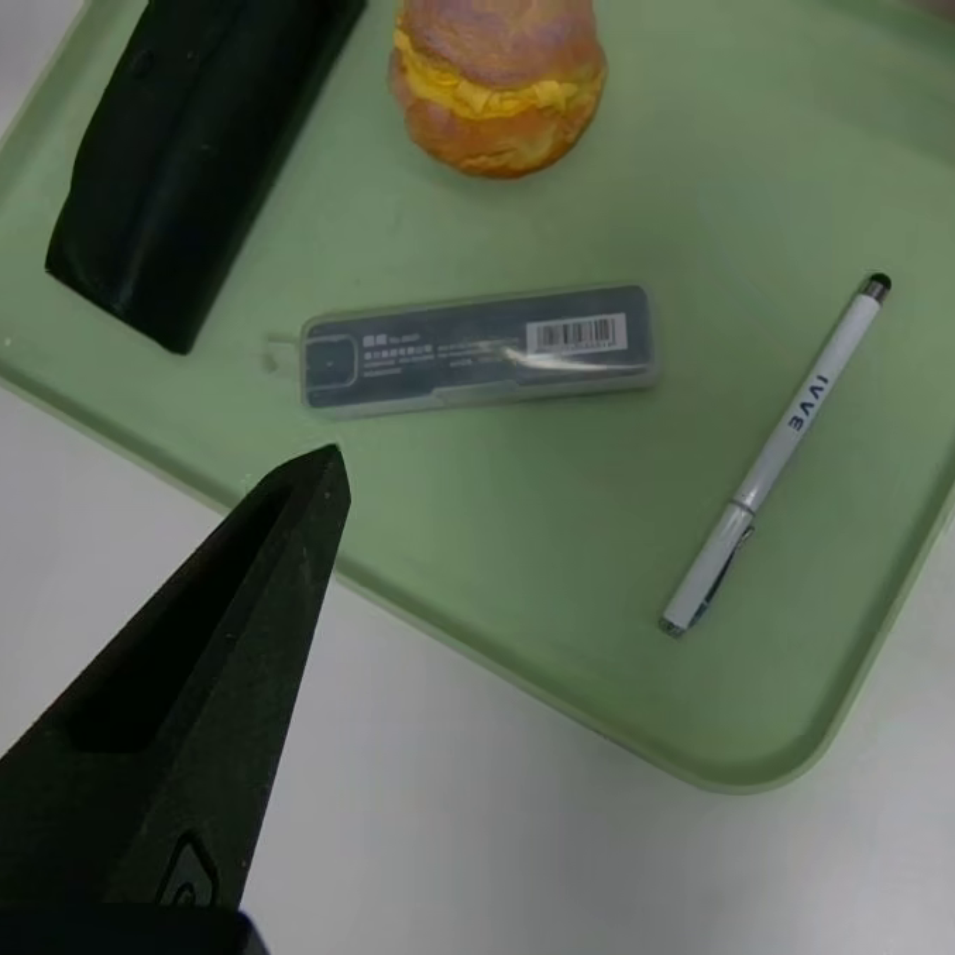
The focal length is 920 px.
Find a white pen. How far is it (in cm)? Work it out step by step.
Position in the image: (691, 601)
Endpoints: (671, 634), (883, 275)
Size in pixels = sqrt((883 - 671)**2 + (634 - 275)**2) = 417 px
True size ~ 13.9 cm
Distance from the camera = focal length * true size / size in pixels = 920 * 13.9 / 417 = 30.7 cm
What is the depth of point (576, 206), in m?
0.333
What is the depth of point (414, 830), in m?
0.307
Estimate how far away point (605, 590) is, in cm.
31.0
